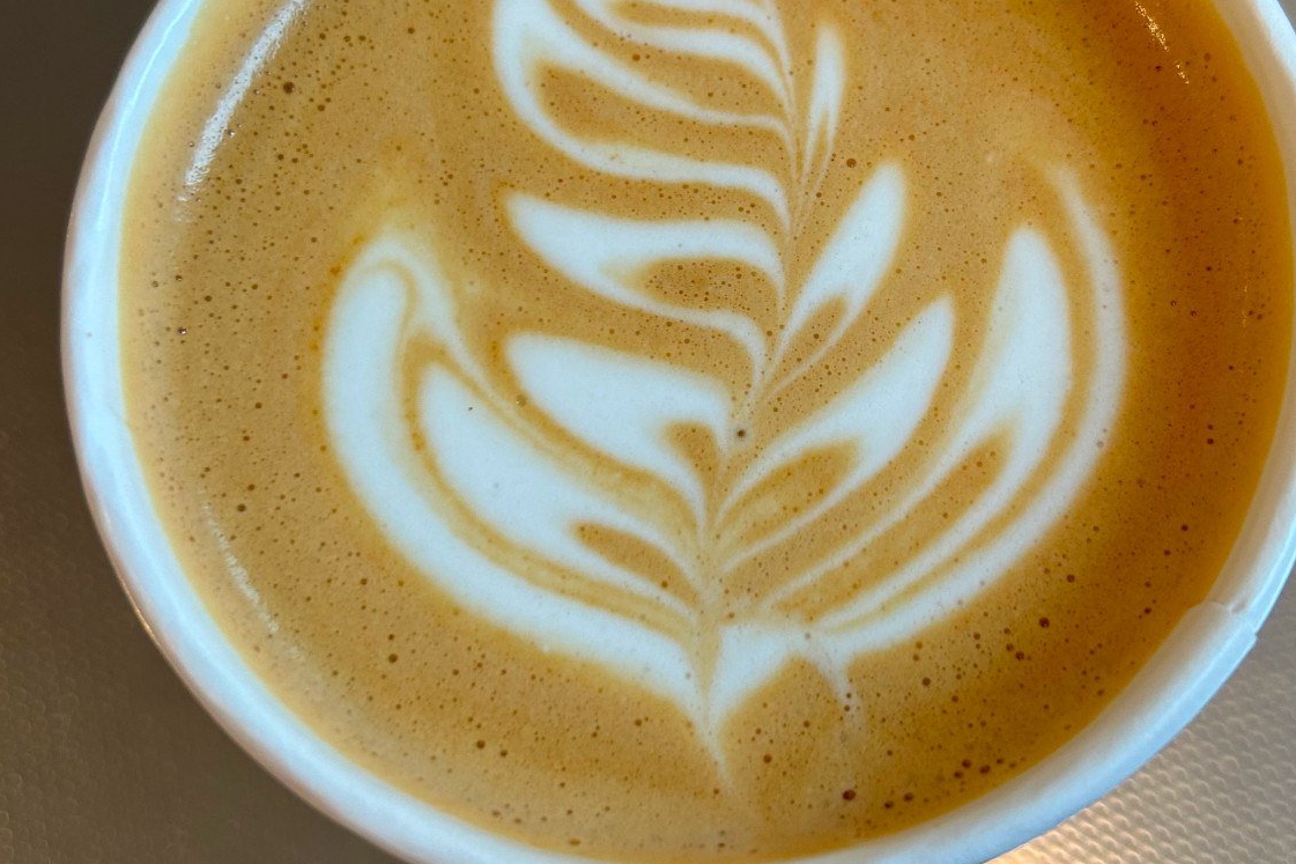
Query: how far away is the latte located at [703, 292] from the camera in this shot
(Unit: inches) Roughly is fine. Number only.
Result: 4
